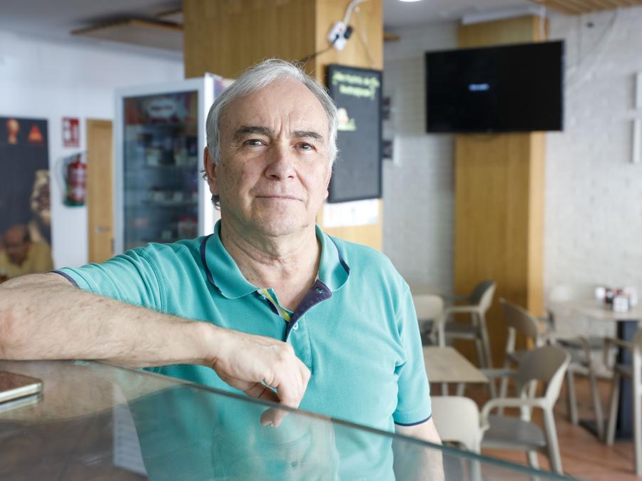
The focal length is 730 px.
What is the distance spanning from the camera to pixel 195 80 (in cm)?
407

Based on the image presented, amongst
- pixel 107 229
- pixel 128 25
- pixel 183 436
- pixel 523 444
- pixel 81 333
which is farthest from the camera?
pixel 107 229

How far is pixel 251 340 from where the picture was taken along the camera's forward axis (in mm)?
1067

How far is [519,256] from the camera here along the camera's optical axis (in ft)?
20.7

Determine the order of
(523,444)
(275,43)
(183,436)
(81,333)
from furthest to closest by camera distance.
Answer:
1. (275,43)
2. (523,444)
3. (81,333)
4. (183,436)

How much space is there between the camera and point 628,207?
6.06m

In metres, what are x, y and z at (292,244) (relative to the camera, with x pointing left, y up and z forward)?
(0.05, -0.01, 1.38)

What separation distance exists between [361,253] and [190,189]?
10.9 feet

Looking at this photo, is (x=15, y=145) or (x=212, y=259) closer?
(x=212, y=259)

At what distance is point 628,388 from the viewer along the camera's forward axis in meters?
4.97

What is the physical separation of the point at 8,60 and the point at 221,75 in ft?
9.02

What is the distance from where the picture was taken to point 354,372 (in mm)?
1287

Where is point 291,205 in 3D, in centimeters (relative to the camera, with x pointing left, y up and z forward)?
(5, 6, 135)

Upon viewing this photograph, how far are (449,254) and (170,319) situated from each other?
19.5ft

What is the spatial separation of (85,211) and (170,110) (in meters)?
3.14

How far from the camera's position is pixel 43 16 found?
583 centimetres

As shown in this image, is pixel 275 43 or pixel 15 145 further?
pixel 15 145

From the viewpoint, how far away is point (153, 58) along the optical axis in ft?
25.3

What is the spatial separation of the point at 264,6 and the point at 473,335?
299cm

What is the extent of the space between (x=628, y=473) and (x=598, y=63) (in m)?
3.35

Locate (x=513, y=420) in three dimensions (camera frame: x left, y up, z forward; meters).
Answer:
(-0.94, -0.89, 3.64)

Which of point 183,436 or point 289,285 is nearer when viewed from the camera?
point 183,436

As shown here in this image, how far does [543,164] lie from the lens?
20.9ft
